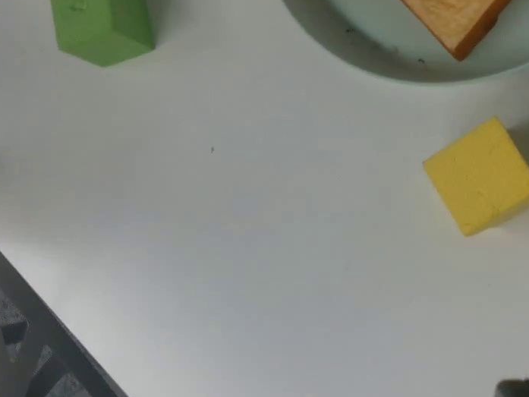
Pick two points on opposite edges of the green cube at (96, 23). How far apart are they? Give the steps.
Actual size ≈ 4.8 cm
Edge pixels: (54, 23), (151, 23)
Size in pixels = 151 − 54 = 97 px
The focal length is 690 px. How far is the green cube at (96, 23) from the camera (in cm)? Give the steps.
Distance = focal length × actual size ÷ size in pixels = 690 × 4.8 ÷ 97 = 34.1 cm
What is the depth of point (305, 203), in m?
0.338
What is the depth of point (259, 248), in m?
0.347
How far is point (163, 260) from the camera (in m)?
0.367
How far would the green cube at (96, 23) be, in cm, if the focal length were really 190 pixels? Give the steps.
Distance = focal length × actual size ÷ size in pixels = 190 × 4.8 ÷ 97 = 9.4 cm
